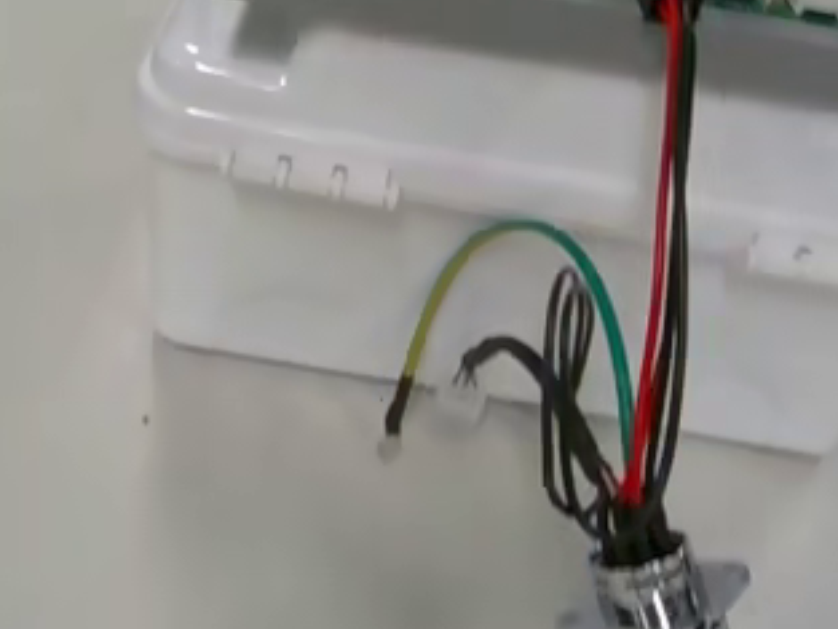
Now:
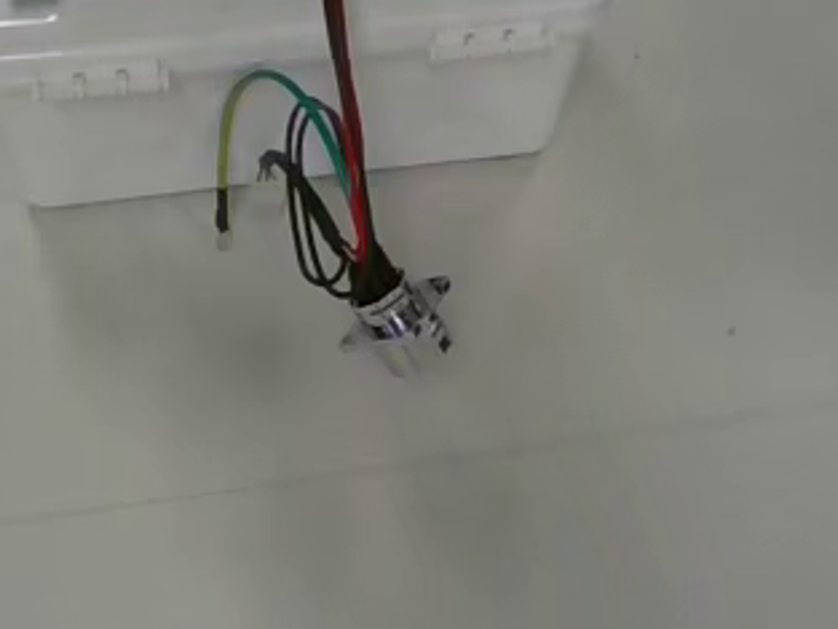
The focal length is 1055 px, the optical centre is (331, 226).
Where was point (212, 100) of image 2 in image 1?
[438, 247]
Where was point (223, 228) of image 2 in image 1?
[392, 432]
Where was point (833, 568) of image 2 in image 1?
out of view
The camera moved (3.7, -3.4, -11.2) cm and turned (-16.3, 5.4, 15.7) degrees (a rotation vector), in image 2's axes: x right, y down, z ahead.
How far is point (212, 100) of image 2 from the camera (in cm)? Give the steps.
Match in image 1: (438, 247)
Lens distortion: small
Corrected for the turn = (438, 247) rotated by (16.3, -5.4, -15.7) degrees = (301, -73)
Parallax in y = -73 - 100 = -173 px
Pixels from centre = -73 - 226 = -299 px
Depth = (focal length · move down - pixels from centre · move ahead) / parallax = (1055 · (-3.4) - (-299) · (-11.2)) / (-173) = (-3587 - 3348.8) / (-173) = -6935.8 / (-173) = 40.1 cm
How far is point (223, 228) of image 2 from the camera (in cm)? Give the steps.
Match in image 1: (392, 432)
Lens distortion: small
Corrected for the turn = (392, 432) rotated by (16.3, -5.4, -15.7) degrees = (305, 122)
Parallax in y = 122 - 228 = -106 px
Pixels from centre = 122 - 226 = -104 px
Depth = (focal length · move down - pixels from centre · move ahead) / parallax = (1055 · (-3.4) - (-104) · (-11.2)) / (-106) = (-3587 - 1164.8) / (-106) = -4751.8 / (-106) = 44.8 cm
